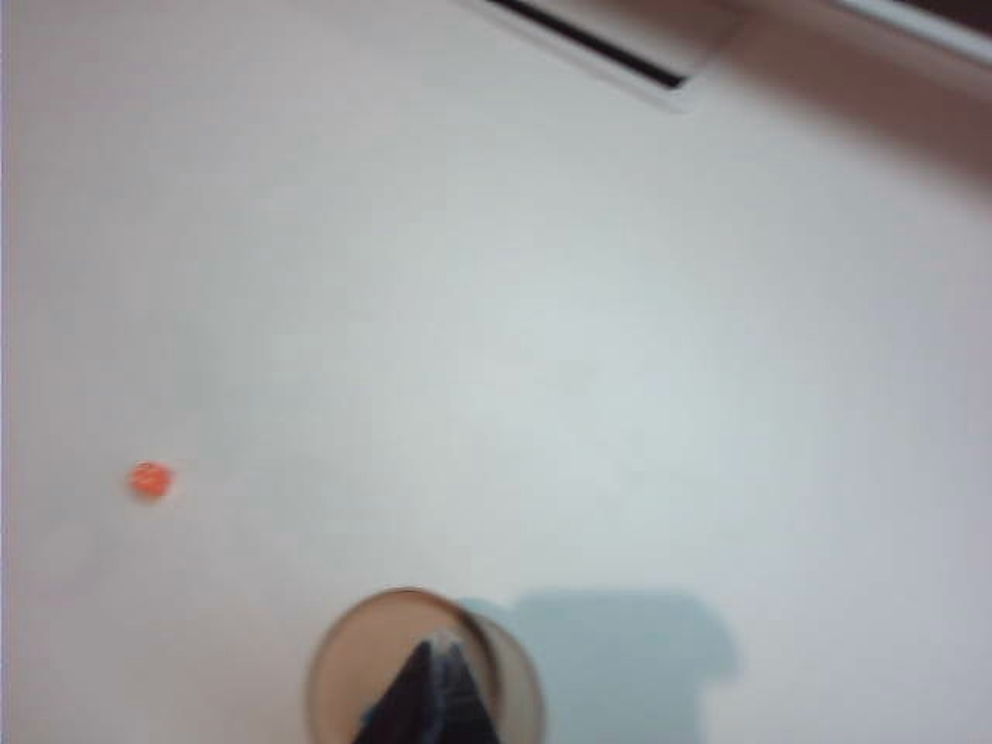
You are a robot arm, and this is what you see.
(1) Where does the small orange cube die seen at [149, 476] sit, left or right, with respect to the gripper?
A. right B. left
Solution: B
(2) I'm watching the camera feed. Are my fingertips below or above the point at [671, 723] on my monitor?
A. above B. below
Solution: A
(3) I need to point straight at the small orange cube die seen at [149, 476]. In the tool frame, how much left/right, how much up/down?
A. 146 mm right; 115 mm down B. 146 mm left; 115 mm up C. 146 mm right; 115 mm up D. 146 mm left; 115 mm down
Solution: D
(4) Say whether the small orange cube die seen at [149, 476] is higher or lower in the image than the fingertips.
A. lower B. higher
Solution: B
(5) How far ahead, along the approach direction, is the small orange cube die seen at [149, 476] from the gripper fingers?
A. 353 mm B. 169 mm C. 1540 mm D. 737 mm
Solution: B
